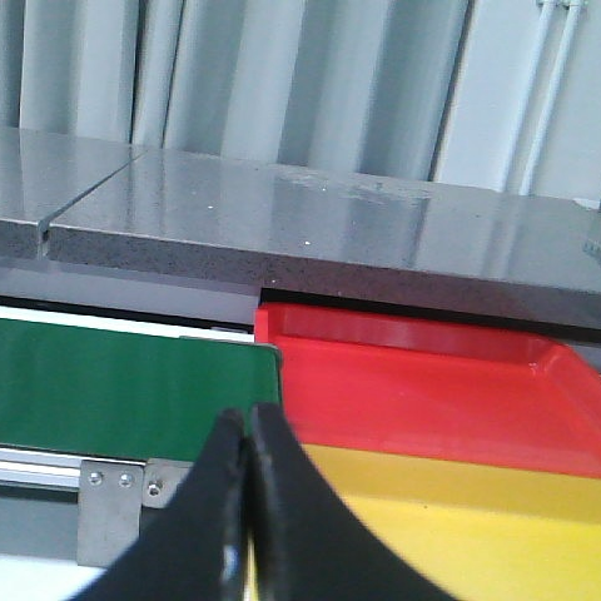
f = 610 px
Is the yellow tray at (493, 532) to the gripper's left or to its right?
right
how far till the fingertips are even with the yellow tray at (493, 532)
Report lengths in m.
0.225
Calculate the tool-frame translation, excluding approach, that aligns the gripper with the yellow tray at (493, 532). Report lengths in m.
right by 0.157, down by 0.221
